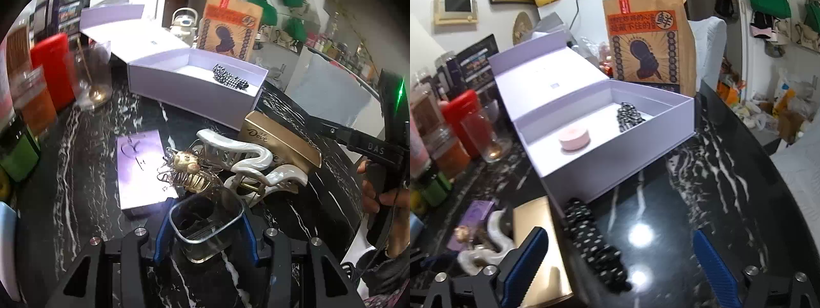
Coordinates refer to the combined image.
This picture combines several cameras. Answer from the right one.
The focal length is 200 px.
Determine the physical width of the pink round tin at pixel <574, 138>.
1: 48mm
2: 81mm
1
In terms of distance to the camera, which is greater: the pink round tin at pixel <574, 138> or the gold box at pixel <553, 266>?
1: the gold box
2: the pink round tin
2
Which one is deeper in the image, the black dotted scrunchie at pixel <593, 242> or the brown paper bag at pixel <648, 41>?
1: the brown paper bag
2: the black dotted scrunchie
1
